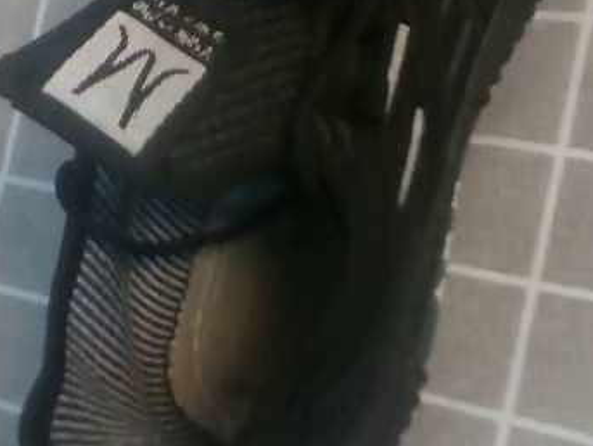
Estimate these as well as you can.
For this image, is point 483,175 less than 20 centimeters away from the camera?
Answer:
no
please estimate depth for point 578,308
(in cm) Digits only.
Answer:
29.3
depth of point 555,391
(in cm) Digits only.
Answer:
29.1
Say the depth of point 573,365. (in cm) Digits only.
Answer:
29.1
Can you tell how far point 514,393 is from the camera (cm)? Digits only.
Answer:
29.6
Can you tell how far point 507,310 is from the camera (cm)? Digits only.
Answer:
30.0
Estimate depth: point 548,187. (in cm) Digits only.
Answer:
30.1
